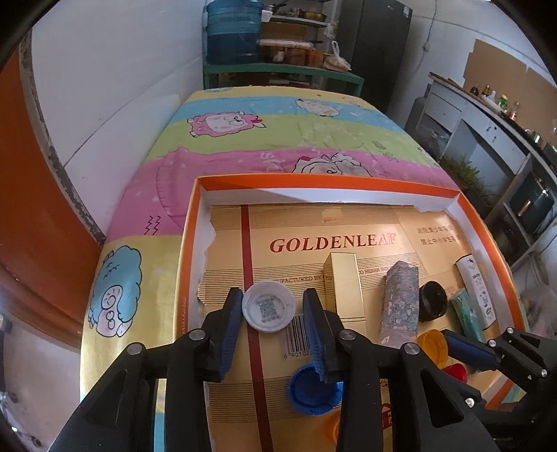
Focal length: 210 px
Input: What's the camera's distance to the white cap at (268, 311)? I need it in inches.
Output: 4.7 inches
Input: From this vantage point, how far off is the orange-rimmed tray at (313, 181)? I need it in inches.
Output: 6.7 inches
Input: Given the spot at pixel (428, 105) and the spot at pixel (380, 102), return the one farther from the camera.
Output: The spot at pixel (380, 102)
